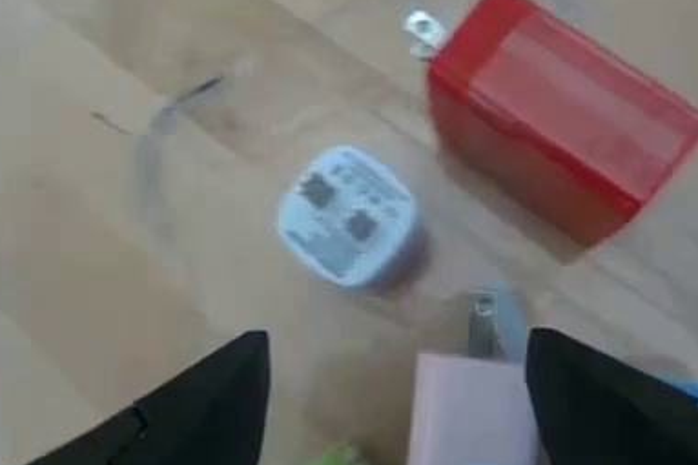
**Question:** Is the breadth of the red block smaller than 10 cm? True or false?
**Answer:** true

